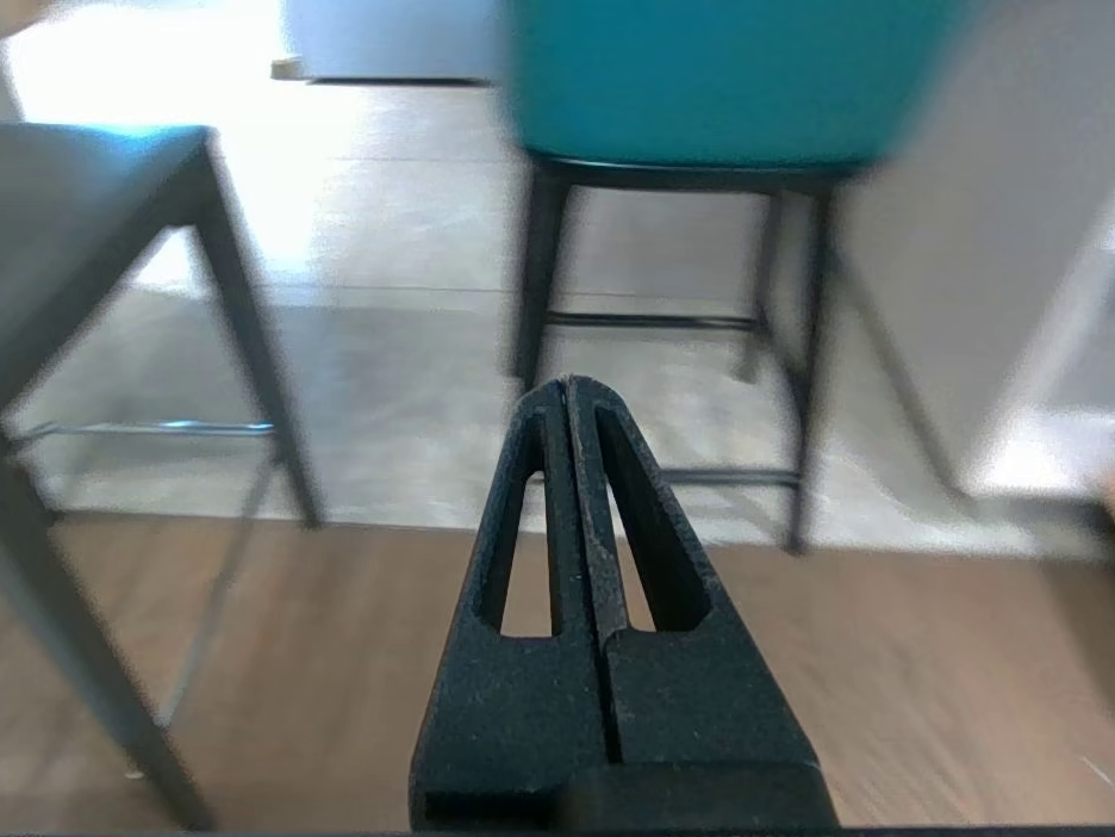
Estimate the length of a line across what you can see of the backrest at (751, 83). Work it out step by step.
Actual size ≈ 34.9 cm
Opposite edges: (508, 83), (926, 83)
Size in pixels = 926 - 508 = 418 px
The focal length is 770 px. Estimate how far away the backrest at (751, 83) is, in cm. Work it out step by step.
Depth = focal length * actual size / size in pixels = 770 * 34.9 / 418 = 64.3 cm
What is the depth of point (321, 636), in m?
0.942
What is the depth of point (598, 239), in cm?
159.8
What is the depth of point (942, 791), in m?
0.795
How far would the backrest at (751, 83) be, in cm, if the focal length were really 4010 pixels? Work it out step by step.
Depth = focal length * actual size / size in pixels = 4010 * 34.9 / 418 = 334.8 cm
